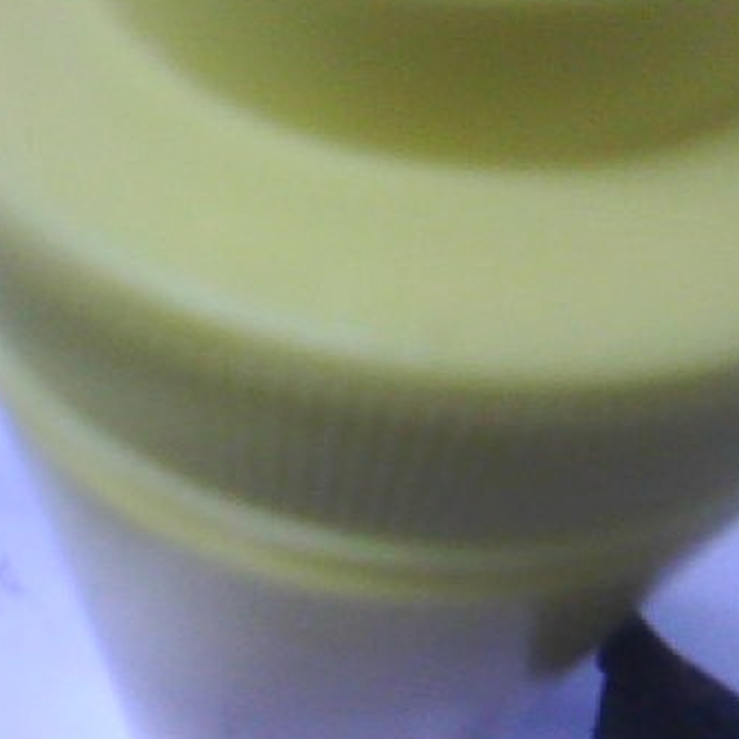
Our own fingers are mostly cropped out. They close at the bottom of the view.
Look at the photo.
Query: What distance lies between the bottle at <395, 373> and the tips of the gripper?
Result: Distance is 6 cm.
